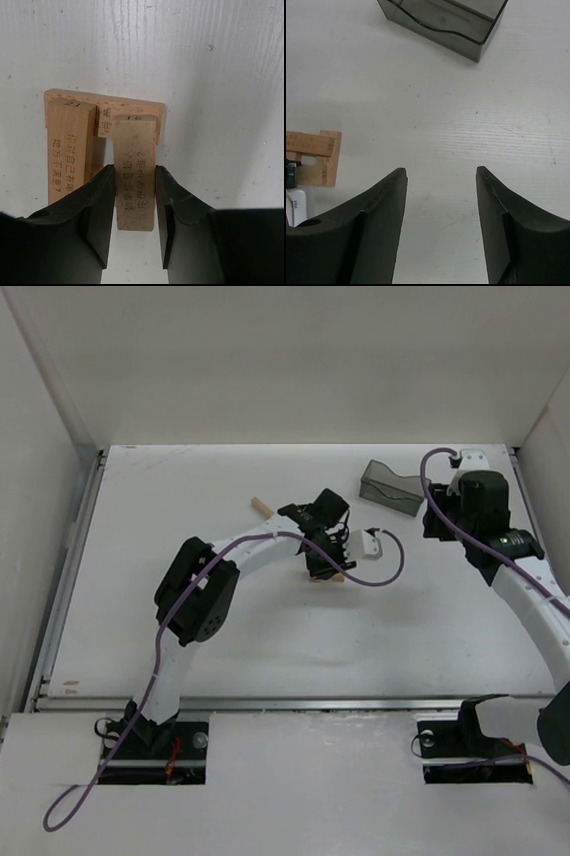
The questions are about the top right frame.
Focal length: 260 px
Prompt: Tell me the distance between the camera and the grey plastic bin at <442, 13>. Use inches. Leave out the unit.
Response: 14.5

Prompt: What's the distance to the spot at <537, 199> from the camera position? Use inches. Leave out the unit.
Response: 12.9

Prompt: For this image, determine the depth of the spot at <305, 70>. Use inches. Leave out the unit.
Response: 15.3

